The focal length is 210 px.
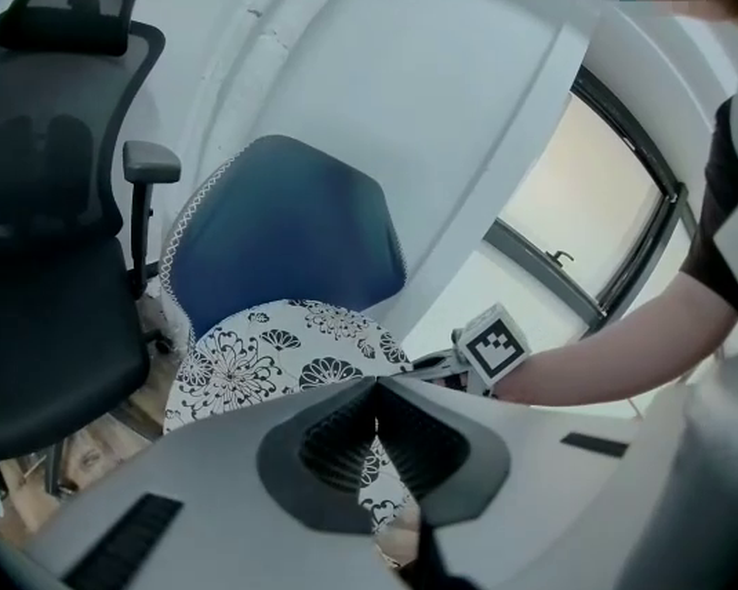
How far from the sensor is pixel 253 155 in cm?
23.8

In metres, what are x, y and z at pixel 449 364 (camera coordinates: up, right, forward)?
(-0.096, 0.108, 0.268)

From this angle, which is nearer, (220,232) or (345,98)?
(220,232)

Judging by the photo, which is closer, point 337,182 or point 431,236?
point 337,182

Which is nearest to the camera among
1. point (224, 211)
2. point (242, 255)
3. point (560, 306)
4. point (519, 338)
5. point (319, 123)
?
point (519, 338)

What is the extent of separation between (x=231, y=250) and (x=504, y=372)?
397 millimetres

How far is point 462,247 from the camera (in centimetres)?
51.0

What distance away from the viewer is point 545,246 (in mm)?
723

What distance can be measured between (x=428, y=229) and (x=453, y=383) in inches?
15.99

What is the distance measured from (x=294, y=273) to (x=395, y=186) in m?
0.359

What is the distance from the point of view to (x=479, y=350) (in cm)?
22.7

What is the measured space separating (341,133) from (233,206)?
0.423 metres

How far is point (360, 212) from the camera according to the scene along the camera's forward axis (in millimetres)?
381

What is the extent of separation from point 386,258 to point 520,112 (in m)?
0.510

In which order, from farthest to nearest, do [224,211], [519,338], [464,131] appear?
[464,131] > [224,211] > [519,338]

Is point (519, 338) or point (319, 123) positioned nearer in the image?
point (519, 338)

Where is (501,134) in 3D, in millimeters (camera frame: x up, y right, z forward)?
(394, 333, 374)

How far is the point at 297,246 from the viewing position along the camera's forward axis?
33.4 cm

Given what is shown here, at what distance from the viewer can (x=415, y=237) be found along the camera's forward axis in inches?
21.59

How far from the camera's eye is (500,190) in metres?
0.426

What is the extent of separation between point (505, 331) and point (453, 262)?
0.346 metres

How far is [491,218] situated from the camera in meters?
0.459

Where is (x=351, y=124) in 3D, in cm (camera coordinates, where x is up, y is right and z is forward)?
(47.1, -5.2, 46.6)
